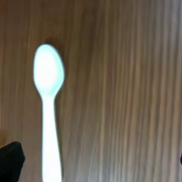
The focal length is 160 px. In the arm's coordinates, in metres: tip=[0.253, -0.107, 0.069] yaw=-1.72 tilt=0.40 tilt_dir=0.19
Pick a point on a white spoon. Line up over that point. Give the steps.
White spoon: pixel (48, 101)
Spot straight below the gripper: (113, 119)
Error right in the image ≈ -0.072 m
Error up in the image ≈ 0.017 m
Image right, in the arm's axes = (cos(yaw), sin(yaw)) = (cos(-1.72), sin(-1.72)) = (-0.149, -0.989)
Image up, in the arm's axes = (-sin(yaw), cos(yaw)) = (0.989, -0.149)
Move = error right × image right + error up × image up = -0.072 × (-0.149, -0.989) + 0.017 × (0.989, -0.149) = (0.028, 0.069) m
New position = tip + move = (0.253, -0.107) + (0.028, 0.069) = (0.281, -0.038) m
Length of the move = √(0.028² + 0.069²) = 0.074 m
Lined up before moving (within 0.02 m)? 0.074 ≥ 0.02, so no
